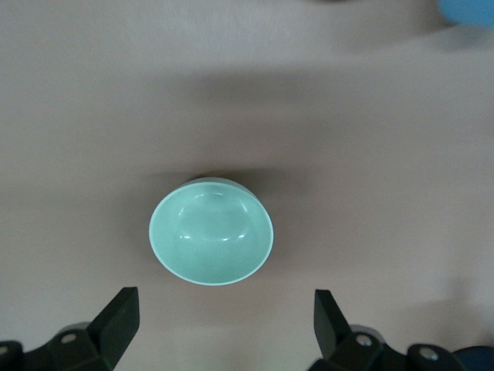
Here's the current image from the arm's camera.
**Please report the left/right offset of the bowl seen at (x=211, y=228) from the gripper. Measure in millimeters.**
Estimate: 34 millimeters left.

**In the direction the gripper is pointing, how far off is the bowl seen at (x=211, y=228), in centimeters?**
21.0 centimeters more.

